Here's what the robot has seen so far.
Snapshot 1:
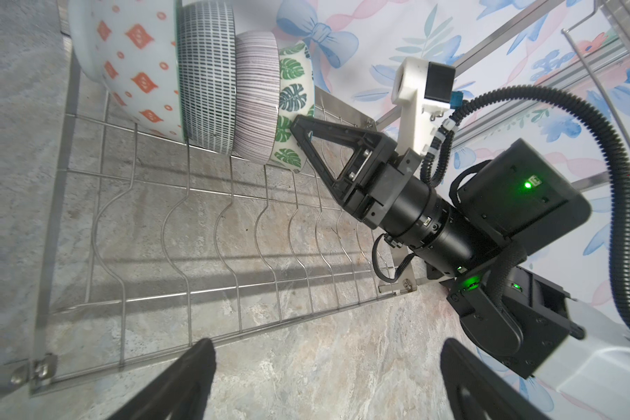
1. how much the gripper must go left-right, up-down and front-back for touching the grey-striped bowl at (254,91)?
Left by 5.8 cm; up by 8.6 cm; forward by 14.8 cm
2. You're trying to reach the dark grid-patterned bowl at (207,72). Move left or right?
Left
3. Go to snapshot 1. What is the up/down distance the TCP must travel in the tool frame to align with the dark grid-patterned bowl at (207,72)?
Up by 9.7 cm
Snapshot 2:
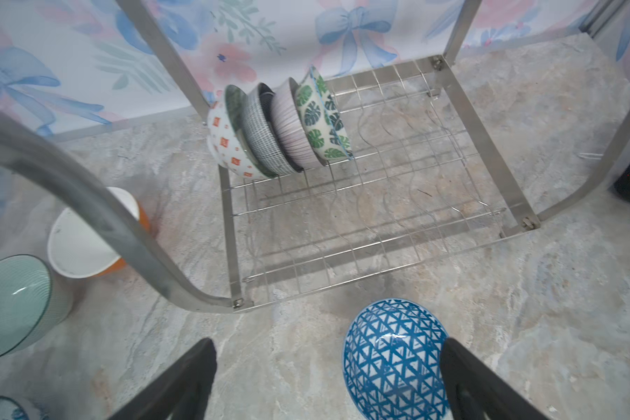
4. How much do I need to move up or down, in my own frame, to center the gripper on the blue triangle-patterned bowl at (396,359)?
Down by 18.1 cm
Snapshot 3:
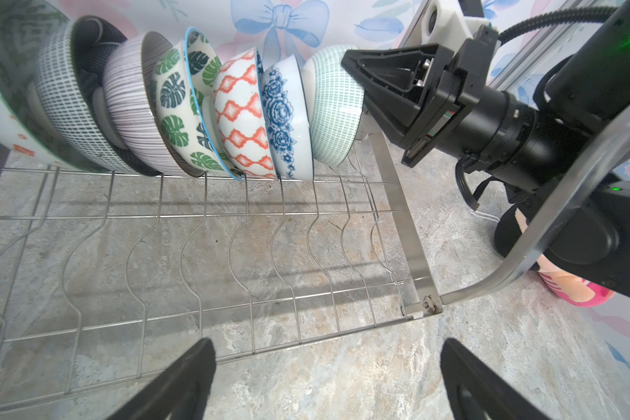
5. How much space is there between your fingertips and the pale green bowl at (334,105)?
18.3 cm
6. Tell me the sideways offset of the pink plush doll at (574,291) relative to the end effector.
Right by 34.8 cm
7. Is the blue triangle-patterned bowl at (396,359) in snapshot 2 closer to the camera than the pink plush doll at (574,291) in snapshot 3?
Yes
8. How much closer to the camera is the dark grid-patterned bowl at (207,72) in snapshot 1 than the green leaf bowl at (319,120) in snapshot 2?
10.8 cm
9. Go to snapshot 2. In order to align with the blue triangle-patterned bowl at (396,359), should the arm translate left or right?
Right
